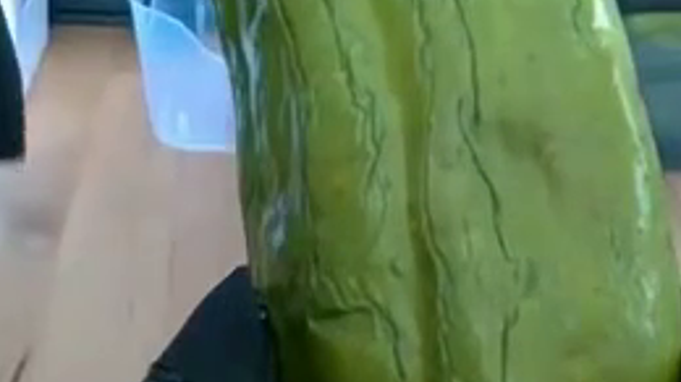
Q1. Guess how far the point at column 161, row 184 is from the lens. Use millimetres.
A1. Roughly 428 millimetres from the viewpoint.

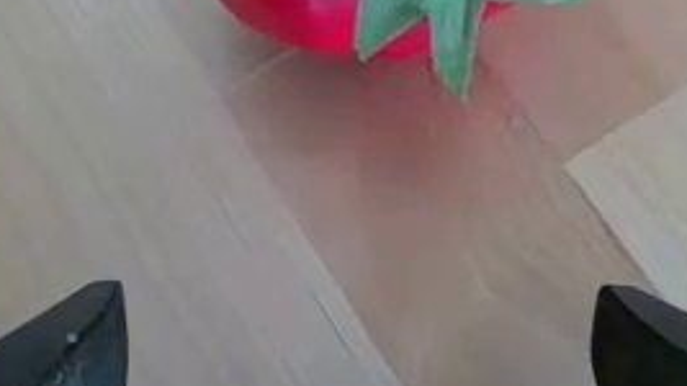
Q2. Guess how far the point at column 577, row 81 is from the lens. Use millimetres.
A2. Roughly 165 millimetres from the viewpoint.

